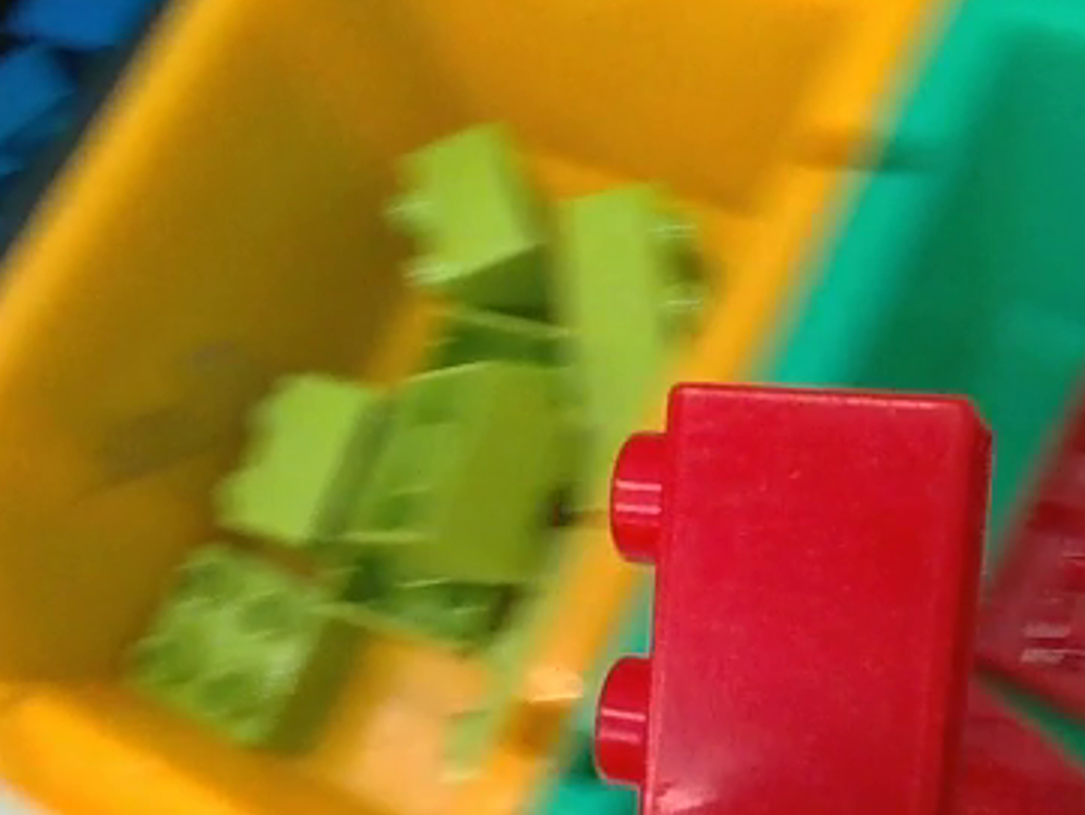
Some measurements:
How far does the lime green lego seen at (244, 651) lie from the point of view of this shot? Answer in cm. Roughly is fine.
22 cm

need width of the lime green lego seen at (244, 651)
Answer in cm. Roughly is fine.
4 cm

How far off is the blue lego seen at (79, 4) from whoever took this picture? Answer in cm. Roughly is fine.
27 cm

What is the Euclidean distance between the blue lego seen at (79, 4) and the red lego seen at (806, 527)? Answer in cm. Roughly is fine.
28 cm

